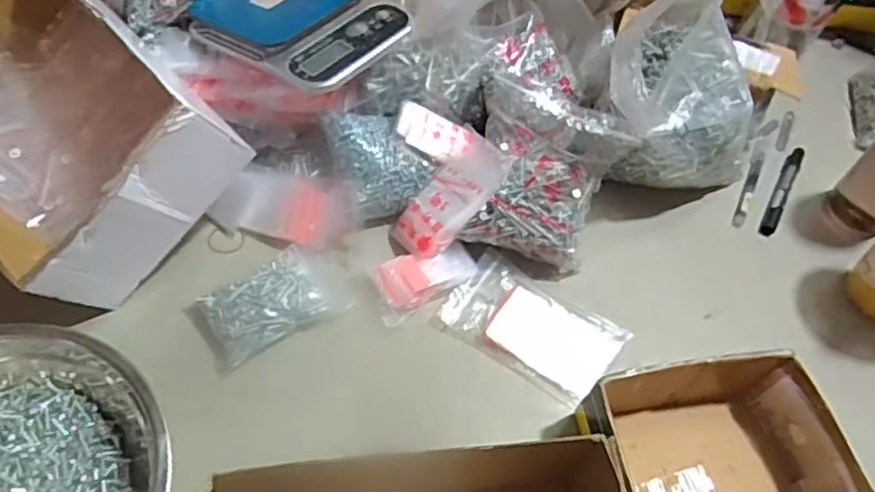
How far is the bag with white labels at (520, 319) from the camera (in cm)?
61.2
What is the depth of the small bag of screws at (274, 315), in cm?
59.4
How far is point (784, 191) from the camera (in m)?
0.729
